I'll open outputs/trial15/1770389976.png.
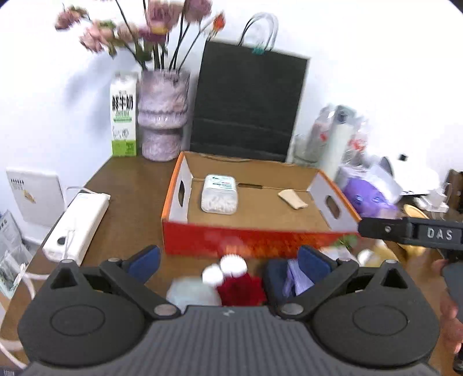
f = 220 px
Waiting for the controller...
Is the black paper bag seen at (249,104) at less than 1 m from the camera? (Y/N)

Y

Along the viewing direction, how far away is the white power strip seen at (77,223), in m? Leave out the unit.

0.278

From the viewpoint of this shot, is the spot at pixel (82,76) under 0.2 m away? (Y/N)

N

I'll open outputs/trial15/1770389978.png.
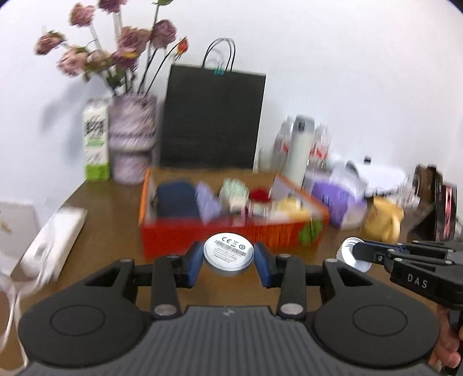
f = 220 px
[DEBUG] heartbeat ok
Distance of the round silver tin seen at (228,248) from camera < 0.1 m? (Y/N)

N

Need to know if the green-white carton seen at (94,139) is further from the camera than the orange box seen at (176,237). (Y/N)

Y

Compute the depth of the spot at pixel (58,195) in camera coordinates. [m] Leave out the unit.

0.610

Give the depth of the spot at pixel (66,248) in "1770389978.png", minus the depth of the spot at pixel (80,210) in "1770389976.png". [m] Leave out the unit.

-0.051

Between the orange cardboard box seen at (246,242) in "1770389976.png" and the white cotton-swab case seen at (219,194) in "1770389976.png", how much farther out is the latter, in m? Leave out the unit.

0.100

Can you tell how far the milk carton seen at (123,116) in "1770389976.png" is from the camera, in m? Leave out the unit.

0.486

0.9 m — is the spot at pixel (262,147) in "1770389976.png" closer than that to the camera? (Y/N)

Y

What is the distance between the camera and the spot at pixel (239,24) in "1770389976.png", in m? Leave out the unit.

0.448

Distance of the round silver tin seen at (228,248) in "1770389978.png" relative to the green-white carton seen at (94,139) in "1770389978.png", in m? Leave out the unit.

0.526

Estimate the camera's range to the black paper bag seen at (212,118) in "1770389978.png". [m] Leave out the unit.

0.526

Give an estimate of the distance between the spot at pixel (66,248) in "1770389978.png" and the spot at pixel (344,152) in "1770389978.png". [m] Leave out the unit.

0.904

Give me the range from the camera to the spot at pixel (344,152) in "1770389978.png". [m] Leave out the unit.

0.765

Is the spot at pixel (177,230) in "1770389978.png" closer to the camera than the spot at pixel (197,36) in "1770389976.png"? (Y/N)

Y

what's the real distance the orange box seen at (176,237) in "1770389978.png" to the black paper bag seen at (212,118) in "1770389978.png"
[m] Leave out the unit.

0.347

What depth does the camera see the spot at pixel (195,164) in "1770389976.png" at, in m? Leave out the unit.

0.467

